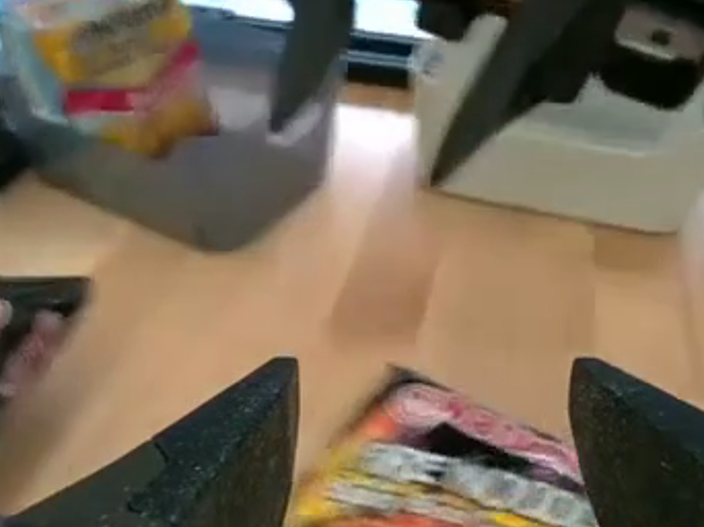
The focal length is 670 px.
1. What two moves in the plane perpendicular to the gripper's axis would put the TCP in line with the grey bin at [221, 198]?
left: 9.7 cm and down: 4.0 cm
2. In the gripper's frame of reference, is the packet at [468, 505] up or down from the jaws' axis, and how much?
down: 10.9 cm
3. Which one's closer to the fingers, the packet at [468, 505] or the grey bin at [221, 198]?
packet
